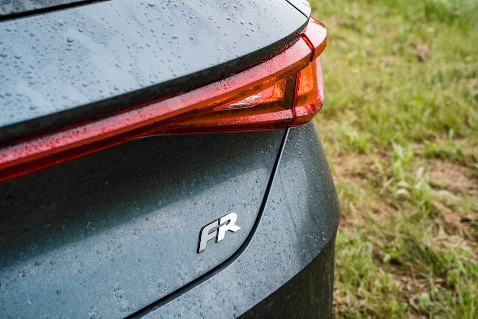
depth from camera for the chrome fr badge located at x=218, y=232
Answer: About 85.3 cm.
